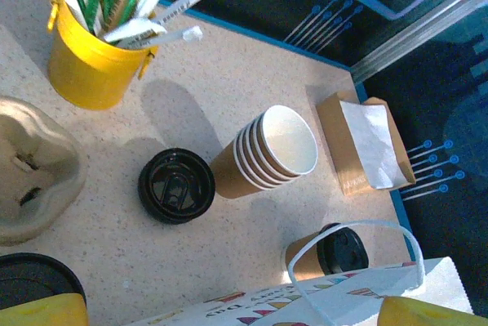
Reading the objects left to right like words in a sentence, does the pulp cup carrier at (15, 180) come before or after the black lid at (330, 251)? Before.
Dragging both straight at the camera, does the pulp cup carrier at (15, 180) reach it after the black lid at (330, 251)? No.
If a grasp were aimed at the exact centre of this view, on which side of the black lid at (330, 251) would the gripper close, left or right? Left.
Suppose a check flags an error unless the pulp cup carrier at (15, 180) sits right of the gripper from the camera's view. Would the check pass? No.
Does the pulp cup carrier at (15, 180) fail to be nearer the lens than the black lid at (330, 251)? No.
